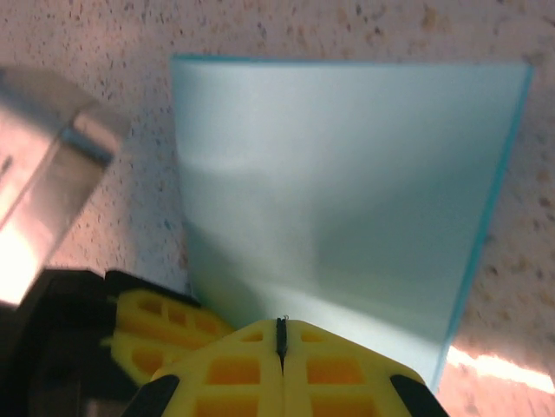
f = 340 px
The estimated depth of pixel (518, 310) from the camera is 0.086 m.
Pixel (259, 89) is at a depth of 0.113 m.
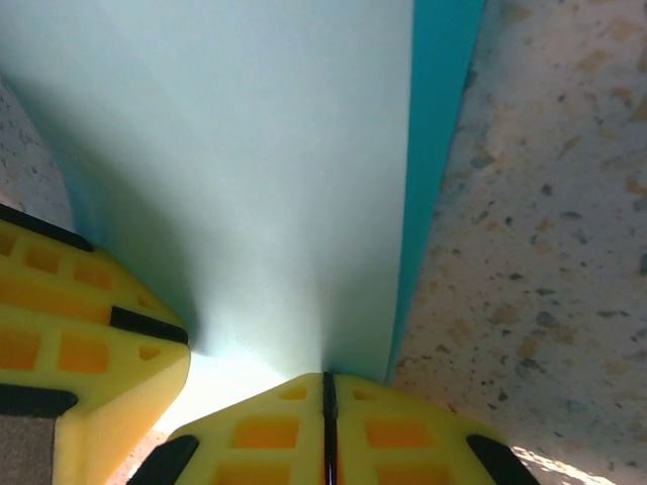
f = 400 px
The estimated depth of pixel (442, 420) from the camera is 0.067 m.
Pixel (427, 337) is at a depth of 0.075 m.
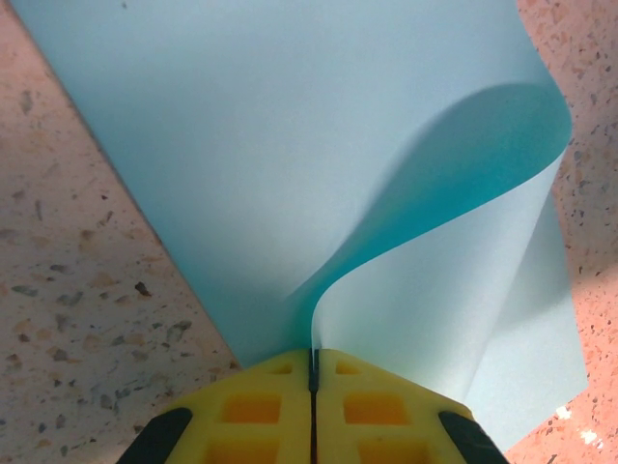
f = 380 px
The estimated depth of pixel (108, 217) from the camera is 0.072 m.
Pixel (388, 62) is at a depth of 0.083 m.
